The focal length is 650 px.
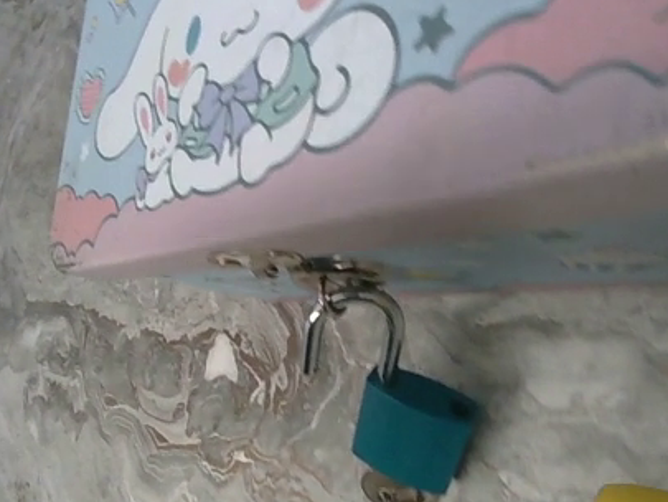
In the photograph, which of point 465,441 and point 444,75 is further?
point 465,441

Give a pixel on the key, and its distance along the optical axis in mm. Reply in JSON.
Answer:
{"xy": [398, 497], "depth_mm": 159}

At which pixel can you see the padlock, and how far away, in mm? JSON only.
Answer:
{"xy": [413, 435], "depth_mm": 139}

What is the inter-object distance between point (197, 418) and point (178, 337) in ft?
0.12

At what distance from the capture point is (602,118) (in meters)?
0.07

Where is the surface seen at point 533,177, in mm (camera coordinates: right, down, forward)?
(20, -8, 70)

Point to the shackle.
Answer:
[357, 314]

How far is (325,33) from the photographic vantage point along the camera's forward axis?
97 mm

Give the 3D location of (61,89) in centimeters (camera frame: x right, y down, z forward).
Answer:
(-19.4, -11.5, 44.6)

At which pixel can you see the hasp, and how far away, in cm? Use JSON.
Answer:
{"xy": [294, 265], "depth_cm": 11.9}

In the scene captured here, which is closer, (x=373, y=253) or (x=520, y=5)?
(x=520, y=5)

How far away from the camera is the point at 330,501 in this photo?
0.590ft

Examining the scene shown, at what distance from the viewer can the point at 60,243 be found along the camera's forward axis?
168mm

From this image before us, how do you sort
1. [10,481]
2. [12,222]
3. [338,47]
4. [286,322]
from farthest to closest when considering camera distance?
[12,222]
[10,481]
[286,322]
[338,47]

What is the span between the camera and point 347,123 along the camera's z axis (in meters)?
0.09

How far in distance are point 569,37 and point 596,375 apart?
86mm

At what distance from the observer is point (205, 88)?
122 millimetres

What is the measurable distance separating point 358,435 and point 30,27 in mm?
546

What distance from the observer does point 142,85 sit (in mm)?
144

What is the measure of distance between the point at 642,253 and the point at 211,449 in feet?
0.56

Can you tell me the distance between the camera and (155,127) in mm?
135
